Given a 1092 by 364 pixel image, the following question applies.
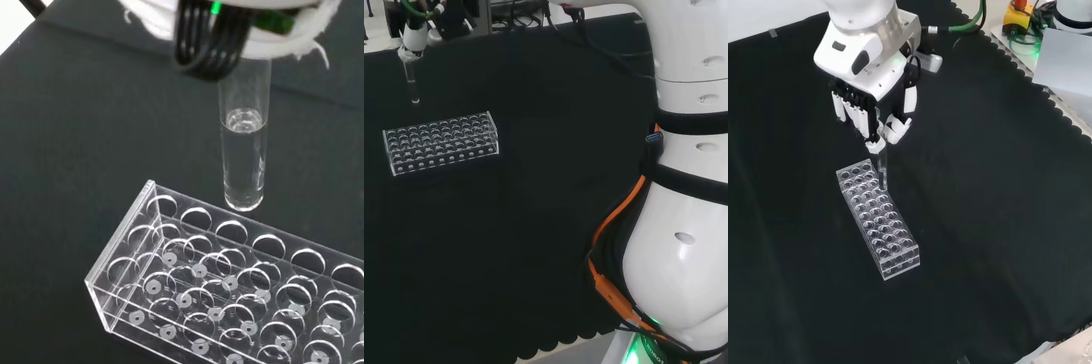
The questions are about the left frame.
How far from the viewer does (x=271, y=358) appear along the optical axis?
14.18 inches

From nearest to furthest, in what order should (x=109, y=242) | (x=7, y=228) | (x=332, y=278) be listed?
(x=109, y=242) → (x=332, y=278) → (x=7, y=228)

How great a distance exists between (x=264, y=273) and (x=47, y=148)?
0.213 metres

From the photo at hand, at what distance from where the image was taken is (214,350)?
0.366m

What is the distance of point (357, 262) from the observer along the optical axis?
398 millimetres

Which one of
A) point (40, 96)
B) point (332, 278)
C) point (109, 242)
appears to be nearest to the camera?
point (109, 242)

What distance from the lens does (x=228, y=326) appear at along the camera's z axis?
37.5 centimetres

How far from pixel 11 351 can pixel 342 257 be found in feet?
0.774

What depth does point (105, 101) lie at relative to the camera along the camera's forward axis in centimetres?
50.9

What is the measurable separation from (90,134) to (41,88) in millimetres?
78

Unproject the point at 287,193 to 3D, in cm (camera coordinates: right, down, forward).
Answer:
(8.2, 0.9, 43.7)

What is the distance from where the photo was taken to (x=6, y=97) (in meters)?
0.522

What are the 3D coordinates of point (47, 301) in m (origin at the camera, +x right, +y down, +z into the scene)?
(-0.095, 0.084, 0.397)

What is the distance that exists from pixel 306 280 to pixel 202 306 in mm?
74

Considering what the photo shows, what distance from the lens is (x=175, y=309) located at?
38.4 cm

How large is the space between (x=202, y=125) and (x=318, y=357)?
21.3 centimetres

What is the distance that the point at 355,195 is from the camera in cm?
43.1

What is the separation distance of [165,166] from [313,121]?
0.132 meters

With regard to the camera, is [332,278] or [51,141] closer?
[332,278]

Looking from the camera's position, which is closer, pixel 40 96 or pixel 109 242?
pixel 109 242

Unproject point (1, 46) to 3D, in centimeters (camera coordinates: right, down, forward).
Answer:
(-56.3, -42.4, 175.8)

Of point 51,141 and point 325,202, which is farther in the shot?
point 51,141

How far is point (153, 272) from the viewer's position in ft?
1.315
